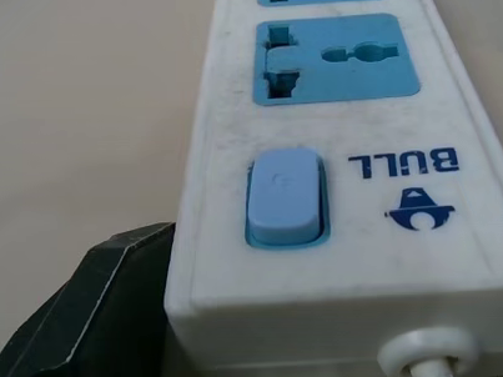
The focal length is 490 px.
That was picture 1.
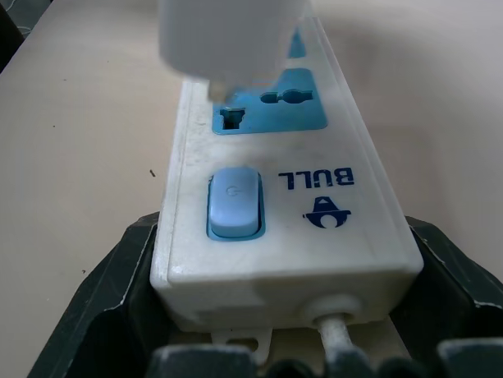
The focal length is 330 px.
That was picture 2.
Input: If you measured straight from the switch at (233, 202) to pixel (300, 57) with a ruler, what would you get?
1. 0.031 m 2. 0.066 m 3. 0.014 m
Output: 2
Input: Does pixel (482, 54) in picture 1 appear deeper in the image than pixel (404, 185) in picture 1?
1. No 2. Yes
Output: 2
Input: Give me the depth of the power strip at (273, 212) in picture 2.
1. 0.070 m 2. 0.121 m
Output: 1
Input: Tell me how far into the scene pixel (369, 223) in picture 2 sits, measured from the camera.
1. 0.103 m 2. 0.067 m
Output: 2
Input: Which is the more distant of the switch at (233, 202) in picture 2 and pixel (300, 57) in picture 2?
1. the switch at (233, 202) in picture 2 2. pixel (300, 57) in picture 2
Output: 2
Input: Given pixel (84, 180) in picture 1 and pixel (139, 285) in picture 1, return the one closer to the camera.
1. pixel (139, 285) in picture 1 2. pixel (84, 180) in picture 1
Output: 1
